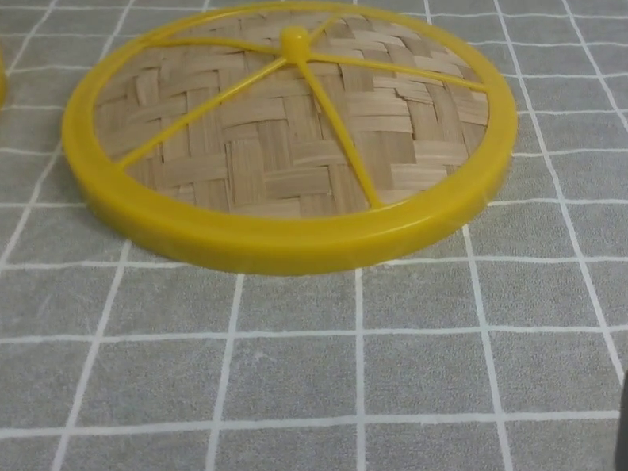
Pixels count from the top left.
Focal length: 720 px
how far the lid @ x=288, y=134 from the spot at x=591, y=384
16.7 centimeters
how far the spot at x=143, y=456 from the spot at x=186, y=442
1.4 centimeters
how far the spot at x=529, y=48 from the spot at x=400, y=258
20.8 centimeters
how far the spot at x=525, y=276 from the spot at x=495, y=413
7.1 centimeters
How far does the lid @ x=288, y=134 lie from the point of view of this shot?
32.6 centimeters
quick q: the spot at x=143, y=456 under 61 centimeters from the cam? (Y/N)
Y
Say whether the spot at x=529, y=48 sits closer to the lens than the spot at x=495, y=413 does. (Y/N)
N
